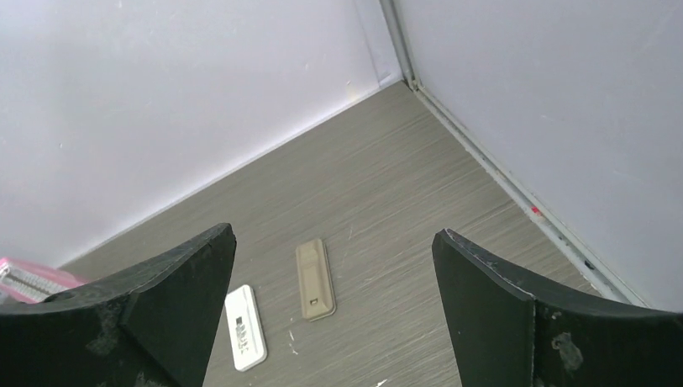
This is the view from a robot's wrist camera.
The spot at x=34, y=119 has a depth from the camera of 672 millimeters.
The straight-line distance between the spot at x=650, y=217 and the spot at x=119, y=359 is 403 millimeters.
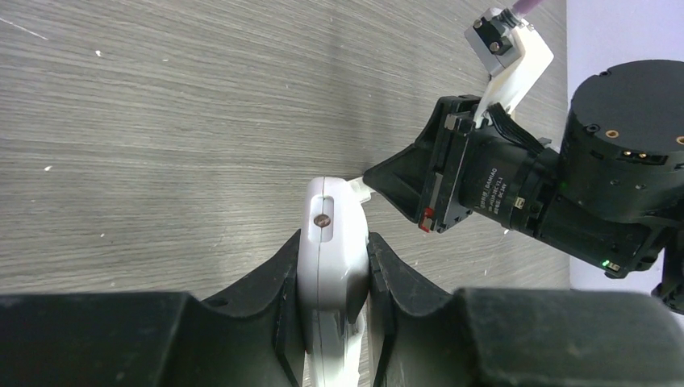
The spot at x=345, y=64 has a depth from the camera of 328 millimeters.
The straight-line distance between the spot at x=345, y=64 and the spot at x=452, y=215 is 174 millimeters.
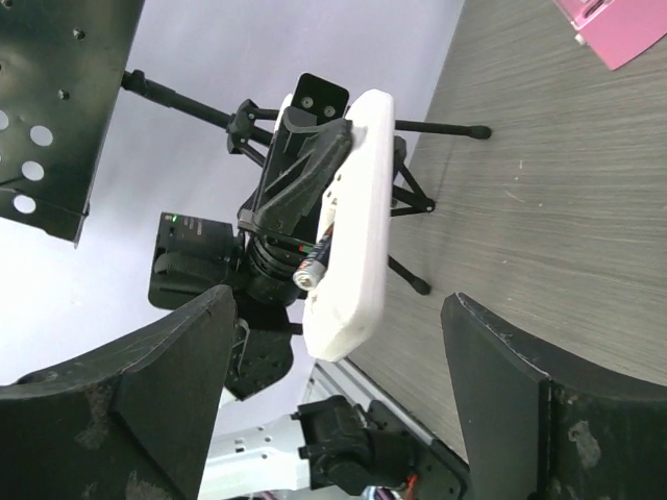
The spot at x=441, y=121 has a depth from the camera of 699 millimeters.
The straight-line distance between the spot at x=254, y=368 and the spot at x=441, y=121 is 504 millimeters.
